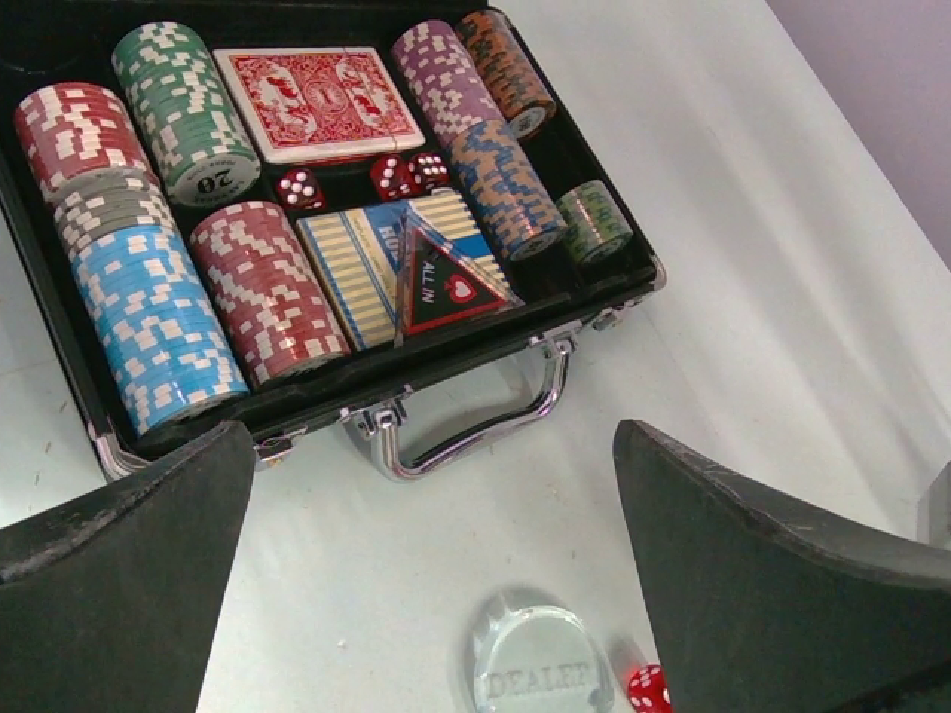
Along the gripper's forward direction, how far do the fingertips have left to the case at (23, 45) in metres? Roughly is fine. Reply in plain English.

Roughly 0.18 meters.

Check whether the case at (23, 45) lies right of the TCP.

no

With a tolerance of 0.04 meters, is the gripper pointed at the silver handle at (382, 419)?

no

